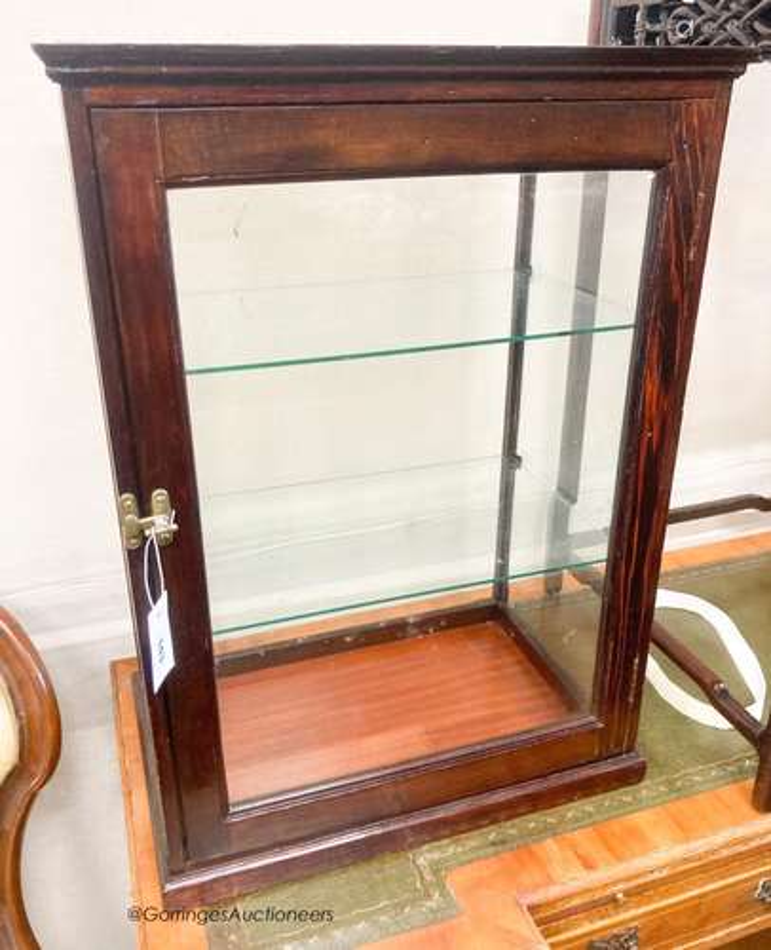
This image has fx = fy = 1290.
Question: Estimate the physical length of the door stile @ (160, 470) from the picture.
Answer: 58.1 cm

Question: Looking at this photo, what's the depth of the brass door latch @ (149, 521)?
Answer: 101.3 cm

Question: Say the depth of the door stile @ (160, 470).
Answer: 101.0 cm

Question: Before I do anything, I need to know how wide the door stile @ (160, 470) is.
Answer: 5.9 cm

Question: how wide is the brass door latch @ (149, 521), more than 2 cm?
Answer: yes

